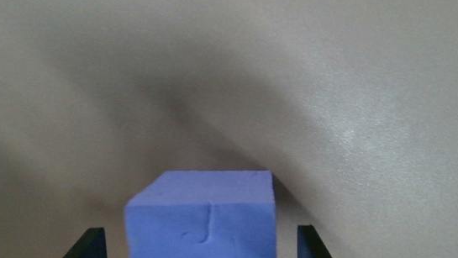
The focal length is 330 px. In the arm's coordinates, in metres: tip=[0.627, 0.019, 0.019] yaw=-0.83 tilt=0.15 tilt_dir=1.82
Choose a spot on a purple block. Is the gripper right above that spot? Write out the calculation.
Purple block: at (202, 227)
Going straight down, the gripper lands at: (202, 231)
Gap right in the picture ≈ 0.008 m
Gap up in the picture ≈ 0.017 m
Picture right, in the arm's axes = (cos(yaw), sin(yaw)) = (cos(-0.83), sin(-0.83)) = (0.675, -0.738)
Picture up, in the arm's axes = (-sin(yaw), cos(yaw)) = (0.738, 0.675)
Move = gap right × picture right + gap up × picture up = 0.008 × (0.675, -0.738) + 0.017 × (0.738, 0.675) = (0.018, 0.006) m
Goal = tip + move = (0.627, 0.019) + (0.018, 0.006) = (0.645, 0.025) m
Length of the move = √(0.018² + 0.006²) = 0.019 m
Lined up (within 0.02 m)? 0.019 < 0.02, so yes
